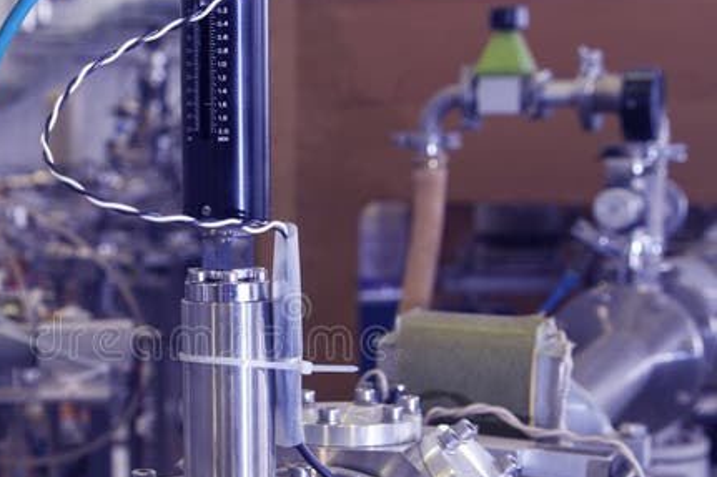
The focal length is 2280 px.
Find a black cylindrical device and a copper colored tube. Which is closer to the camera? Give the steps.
Black cylindrical device: at (243, 15), depth ≈ 75.2 cm
Copper colored tube: at (425, 231), depth ≈ 136.7 cm
Compare the depths: 75.2 < 136.7
Answer: black cylindrical device
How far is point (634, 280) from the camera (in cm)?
137.3
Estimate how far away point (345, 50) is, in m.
1.833
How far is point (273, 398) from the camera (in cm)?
75.3
